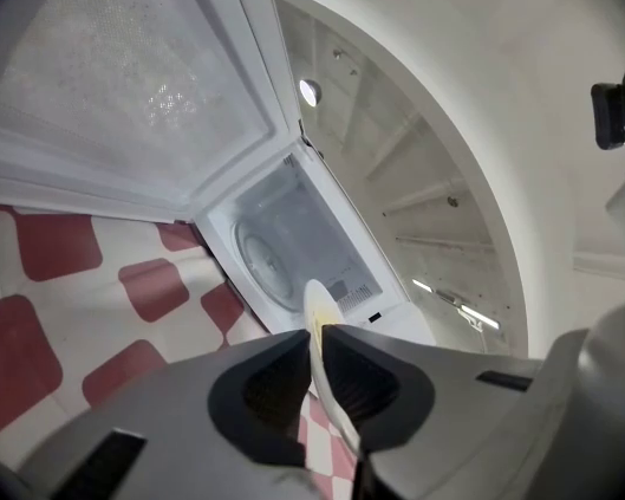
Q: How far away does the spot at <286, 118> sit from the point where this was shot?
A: 18.8 centimeters
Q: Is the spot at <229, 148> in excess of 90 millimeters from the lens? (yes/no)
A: Yes
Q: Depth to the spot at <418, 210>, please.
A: 341.8 centimeters
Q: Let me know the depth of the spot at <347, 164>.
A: 459.4 centimeters
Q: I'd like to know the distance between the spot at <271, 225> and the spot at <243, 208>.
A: 12.9 centimeters
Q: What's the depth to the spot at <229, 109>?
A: 13.4 centimeters
